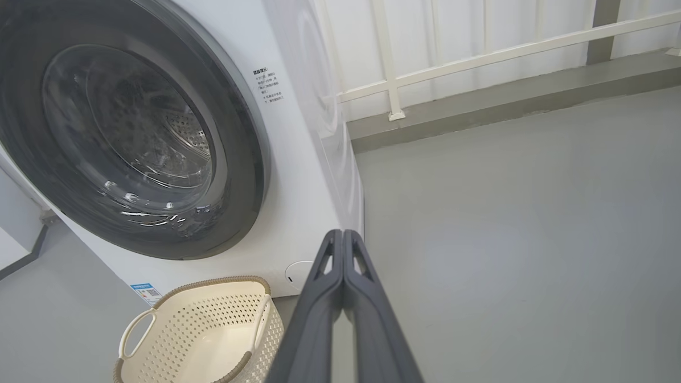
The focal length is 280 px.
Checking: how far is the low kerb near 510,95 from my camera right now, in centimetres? approximately 106.1 centimetres
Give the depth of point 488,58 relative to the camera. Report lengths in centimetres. approximately 102.5 centimetres
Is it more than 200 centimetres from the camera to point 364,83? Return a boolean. false
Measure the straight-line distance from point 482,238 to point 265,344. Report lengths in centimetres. approximately 50.9 centimetres
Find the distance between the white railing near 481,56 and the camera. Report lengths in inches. approximately 40.4 inches
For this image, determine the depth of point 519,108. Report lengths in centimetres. approximately 103.9 centimetres
